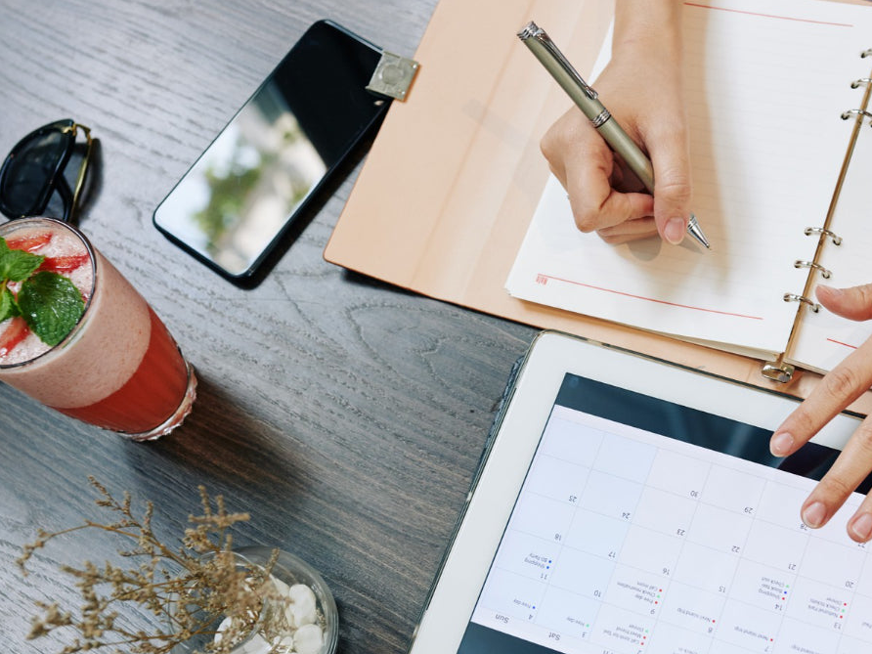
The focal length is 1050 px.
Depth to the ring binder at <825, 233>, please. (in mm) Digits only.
509

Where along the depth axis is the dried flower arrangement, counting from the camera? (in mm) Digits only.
439

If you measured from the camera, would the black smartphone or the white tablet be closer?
white tablet

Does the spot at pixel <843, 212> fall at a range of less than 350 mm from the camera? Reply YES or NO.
NO

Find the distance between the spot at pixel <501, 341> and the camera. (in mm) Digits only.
540

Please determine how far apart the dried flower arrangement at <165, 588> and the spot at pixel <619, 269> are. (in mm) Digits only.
257

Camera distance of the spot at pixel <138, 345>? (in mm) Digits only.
492

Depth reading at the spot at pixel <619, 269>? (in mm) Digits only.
528

